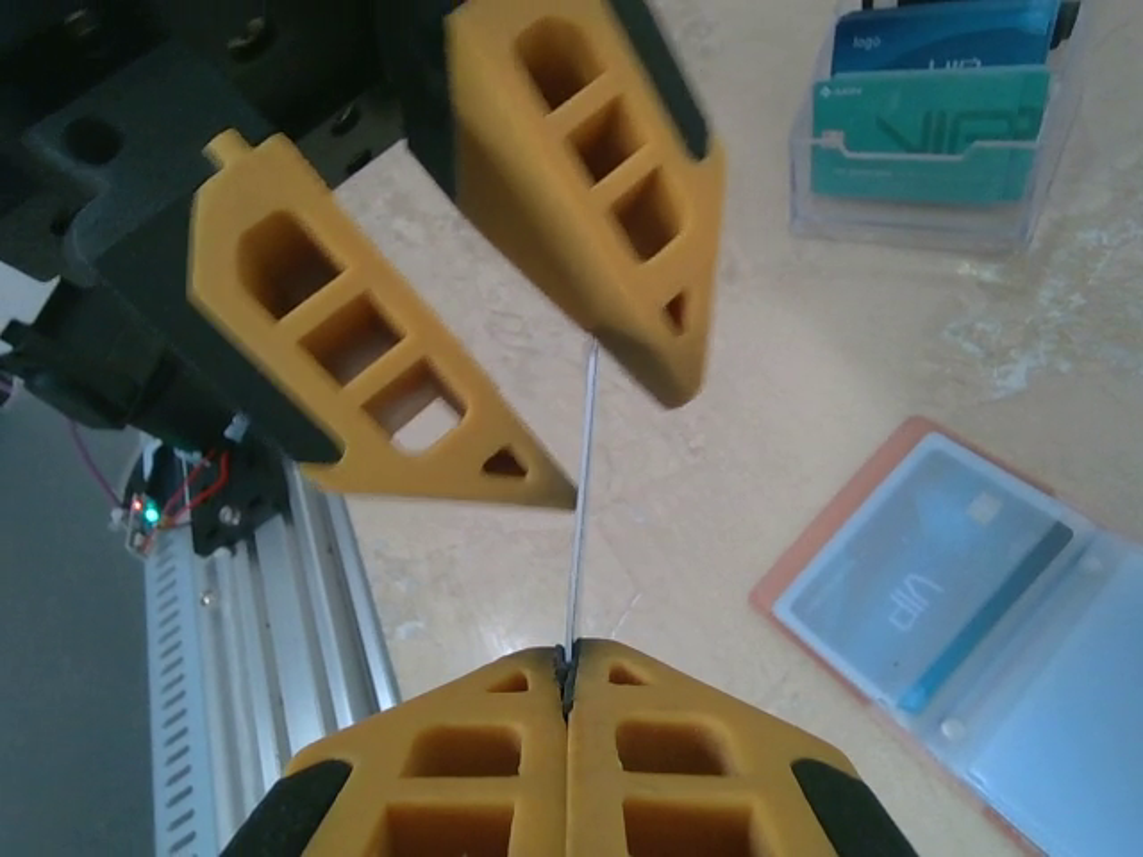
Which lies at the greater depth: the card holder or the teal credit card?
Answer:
teal credit card
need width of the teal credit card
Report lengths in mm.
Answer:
56
